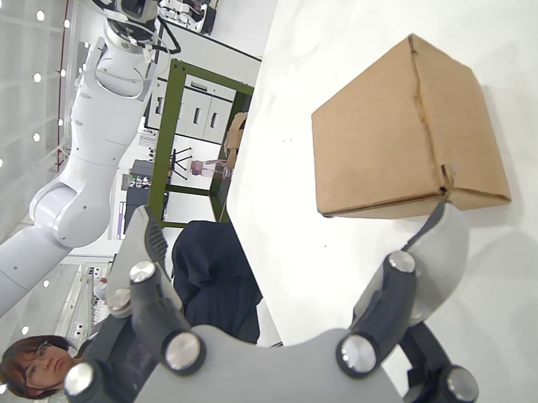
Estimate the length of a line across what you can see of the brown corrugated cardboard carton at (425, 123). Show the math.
Actual span ~ 10.8 cm
Edge pixels: (313, 138), (489, 115)
Apparent span = sqrt((489 - 313)**2 + (138 - 115)**2) = 177 px
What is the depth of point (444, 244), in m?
0.076
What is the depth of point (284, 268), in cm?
34.4
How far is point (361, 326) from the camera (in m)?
0.061
